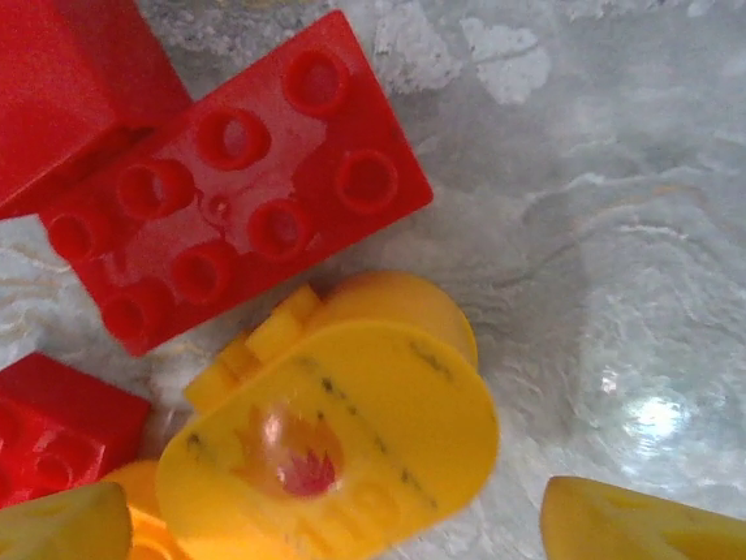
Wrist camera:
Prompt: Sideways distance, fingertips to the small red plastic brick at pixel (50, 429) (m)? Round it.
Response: Left 0.06 m.

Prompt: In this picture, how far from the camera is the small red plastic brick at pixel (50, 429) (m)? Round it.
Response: 0.11 m.

